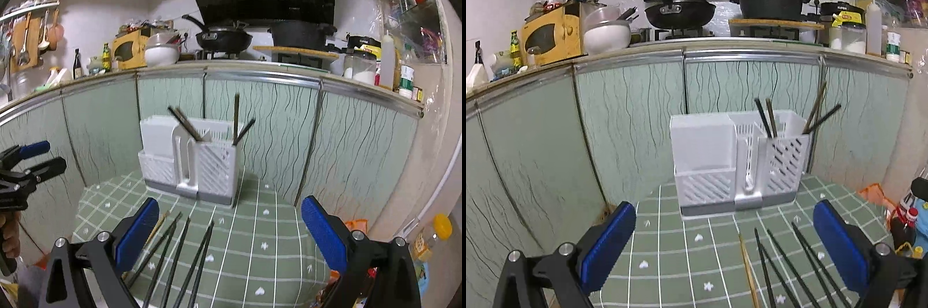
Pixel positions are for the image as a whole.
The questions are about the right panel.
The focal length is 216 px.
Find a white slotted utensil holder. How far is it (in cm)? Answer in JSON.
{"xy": [738, 165], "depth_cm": 36.8}
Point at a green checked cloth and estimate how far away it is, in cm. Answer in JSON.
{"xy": [670, 262], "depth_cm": 30.4}
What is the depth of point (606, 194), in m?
0.900
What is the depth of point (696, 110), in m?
0.713
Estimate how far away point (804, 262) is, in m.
0.299
